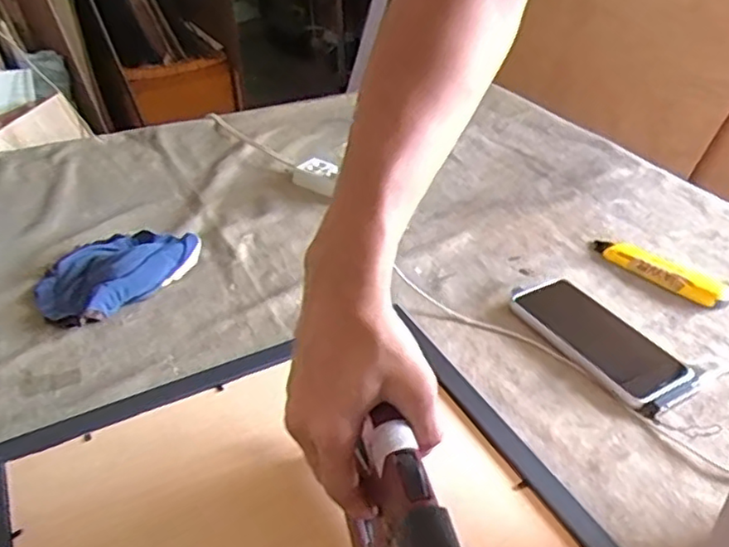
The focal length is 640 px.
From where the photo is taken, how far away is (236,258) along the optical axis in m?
0.701

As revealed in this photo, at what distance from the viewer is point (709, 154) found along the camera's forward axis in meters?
1.455

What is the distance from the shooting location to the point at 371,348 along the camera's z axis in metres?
0.336

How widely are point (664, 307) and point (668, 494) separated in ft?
0.763

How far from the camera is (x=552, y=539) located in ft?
1.373

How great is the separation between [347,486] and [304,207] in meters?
0.488

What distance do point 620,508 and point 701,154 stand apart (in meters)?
1.248

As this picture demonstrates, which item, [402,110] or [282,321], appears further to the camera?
[282,321]

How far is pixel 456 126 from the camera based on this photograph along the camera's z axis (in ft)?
1.228

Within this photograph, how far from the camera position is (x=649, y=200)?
2.644ft

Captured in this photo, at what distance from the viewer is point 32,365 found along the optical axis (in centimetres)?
56.8

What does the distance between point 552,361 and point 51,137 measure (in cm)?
134.8

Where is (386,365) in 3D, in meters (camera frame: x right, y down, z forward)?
(0.011, 0.048, 0.333)

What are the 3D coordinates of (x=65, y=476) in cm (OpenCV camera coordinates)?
(-21.6, 14.6, 46.0)

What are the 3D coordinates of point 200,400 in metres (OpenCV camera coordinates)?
(-0.133, 0.103, 0.517)

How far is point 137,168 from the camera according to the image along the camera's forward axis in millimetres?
878

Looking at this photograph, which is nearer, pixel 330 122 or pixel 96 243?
pixel 96 243

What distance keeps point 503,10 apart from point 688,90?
4.143 feet

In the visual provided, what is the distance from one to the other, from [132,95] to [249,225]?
1.830 m

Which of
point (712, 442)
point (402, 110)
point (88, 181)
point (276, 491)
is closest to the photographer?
point (402, 110)

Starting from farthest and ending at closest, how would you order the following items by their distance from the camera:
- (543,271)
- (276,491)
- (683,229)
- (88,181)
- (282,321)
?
1. (88,181)
2. (683,229)
3. (543,271)
4. (282,321)
5. (276,491)

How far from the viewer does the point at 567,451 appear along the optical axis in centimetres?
49.3

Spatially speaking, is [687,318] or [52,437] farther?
[687,318]
